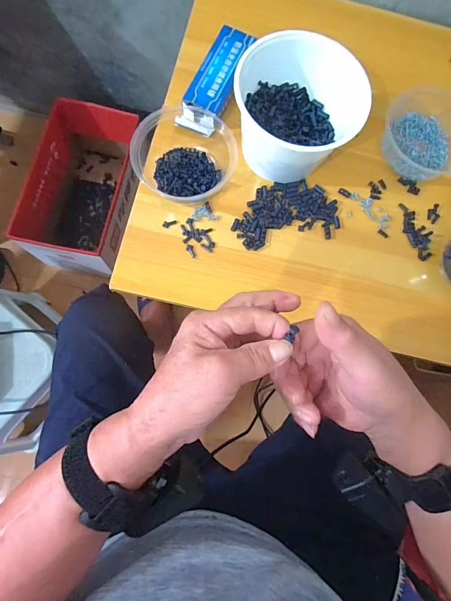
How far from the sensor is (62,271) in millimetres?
1002

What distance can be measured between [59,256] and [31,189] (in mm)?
166

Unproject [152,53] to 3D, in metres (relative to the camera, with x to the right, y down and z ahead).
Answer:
(-0.167, -0.568, 0.783)

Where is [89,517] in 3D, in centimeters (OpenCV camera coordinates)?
(-9.3, 14.8, 23.3)

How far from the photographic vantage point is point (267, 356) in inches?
9.45

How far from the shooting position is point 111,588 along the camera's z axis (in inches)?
10.33

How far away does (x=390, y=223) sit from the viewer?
50.5 centimetres

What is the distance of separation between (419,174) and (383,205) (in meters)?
0.068

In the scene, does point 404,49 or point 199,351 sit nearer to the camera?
point 199,351

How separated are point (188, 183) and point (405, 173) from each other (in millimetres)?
322

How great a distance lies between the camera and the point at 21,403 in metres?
0.663

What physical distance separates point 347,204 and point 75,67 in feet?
2.638

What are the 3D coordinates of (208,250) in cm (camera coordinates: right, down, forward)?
(-2.4, -7.1, 48.1)

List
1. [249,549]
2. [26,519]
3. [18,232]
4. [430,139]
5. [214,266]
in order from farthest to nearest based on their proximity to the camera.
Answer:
[18,232], [430,139], [214,266], [249,549], [26,519]

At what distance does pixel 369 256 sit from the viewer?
0.496 metres

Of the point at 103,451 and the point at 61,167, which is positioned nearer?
the point at 103,451

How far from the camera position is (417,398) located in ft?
0.815

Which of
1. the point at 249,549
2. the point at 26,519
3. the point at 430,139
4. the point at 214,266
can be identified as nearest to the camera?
the point at 26,519

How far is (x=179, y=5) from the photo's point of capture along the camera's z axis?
2.187 feet

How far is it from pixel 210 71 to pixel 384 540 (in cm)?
65.6

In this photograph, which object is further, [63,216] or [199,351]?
[63,216]

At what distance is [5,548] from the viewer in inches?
8.88

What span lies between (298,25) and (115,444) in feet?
2.281
